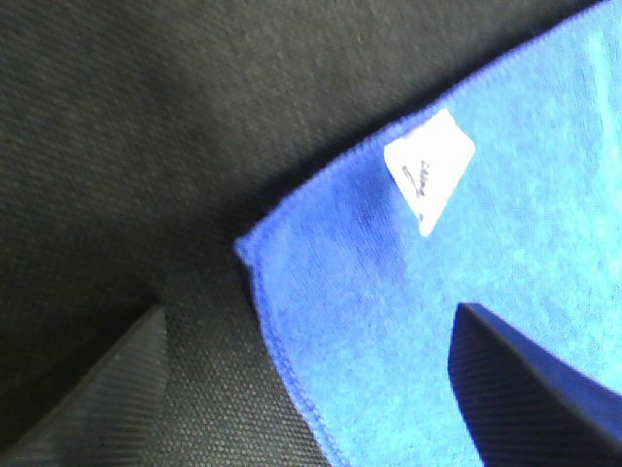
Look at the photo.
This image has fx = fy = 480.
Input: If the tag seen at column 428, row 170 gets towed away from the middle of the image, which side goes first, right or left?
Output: right
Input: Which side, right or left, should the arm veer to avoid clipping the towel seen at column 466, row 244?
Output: left
